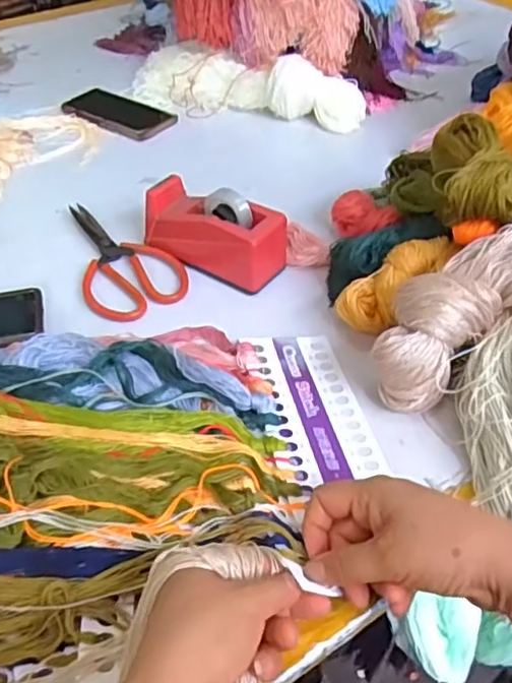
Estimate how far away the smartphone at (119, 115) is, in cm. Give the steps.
Opposite edges: (71, 99), (163, 130)
True span parallel to the image plane: about 13.8 cm
Span in the image = sqrt((163 - 71)^2 + (130 - 99)^2) = 97 px
Focal length: about 630 px
Depth = focal length * true span / span in the image = 630 * 13.8 / 97 = 89.6 cm
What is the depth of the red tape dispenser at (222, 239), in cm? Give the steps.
Opposite edges: (144, 207), (286, 261)
True span parallel to the image plane: about 15.5 cm
Span in the image = sqrt((286 - 144)^2 + (261 - 207)^2) = 152 px
Depth = focal length * true span / span in the image = 630 * 15.5 / 152 = 64.2 cm
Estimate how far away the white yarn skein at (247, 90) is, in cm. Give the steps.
Opposite edges: (136, 72), (365, 99)
True span parallel to the image plane: about 33.0 cm
Span in the image = sqrt((365 - 136)^2 + (99 - 72)^2) = 231 px
Depth = focal length * true span / span in the image = 630 * 33.0 / 231 = 90.0 cm
